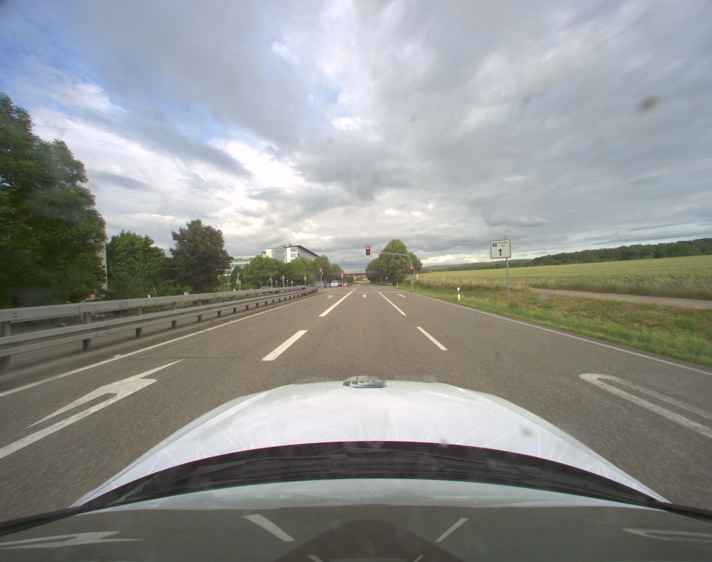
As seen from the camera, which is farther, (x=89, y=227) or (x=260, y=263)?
(x=260, y=263)

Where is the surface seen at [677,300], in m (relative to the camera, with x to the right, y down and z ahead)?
(13.40, 0.86, 11.29)

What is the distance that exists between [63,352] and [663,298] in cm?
2179

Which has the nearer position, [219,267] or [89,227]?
[89,227]

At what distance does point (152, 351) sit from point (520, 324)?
10.3m

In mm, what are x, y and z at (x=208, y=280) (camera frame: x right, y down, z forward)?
(-17696, 79, 30966)

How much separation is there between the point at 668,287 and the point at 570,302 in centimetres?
447

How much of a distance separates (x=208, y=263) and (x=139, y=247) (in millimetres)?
25935

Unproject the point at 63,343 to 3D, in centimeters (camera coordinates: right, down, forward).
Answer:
(-565, 120, 506)

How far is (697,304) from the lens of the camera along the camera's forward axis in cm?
997

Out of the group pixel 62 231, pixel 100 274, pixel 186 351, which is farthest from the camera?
pixel 100 274

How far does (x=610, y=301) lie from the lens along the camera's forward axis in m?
11.3

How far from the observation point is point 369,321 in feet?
32.0

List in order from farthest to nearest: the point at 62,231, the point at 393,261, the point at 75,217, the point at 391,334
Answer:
the point at 393,261
the point at 75,217
the point at 62,231
the point at 391,334

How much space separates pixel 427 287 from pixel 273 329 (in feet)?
117

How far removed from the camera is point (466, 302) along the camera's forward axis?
16688mm

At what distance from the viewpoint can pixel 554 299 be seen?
14112 millimetres

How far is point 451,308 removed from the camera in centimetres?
1370

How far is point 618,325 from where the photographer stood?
29.9 ft

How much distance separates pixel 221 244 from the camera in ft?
102

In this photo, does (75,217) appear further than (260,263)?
No

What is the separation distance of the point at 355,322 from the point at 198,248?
25100 millimetres

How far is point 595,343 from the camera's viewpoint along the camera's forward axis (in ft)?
19.8
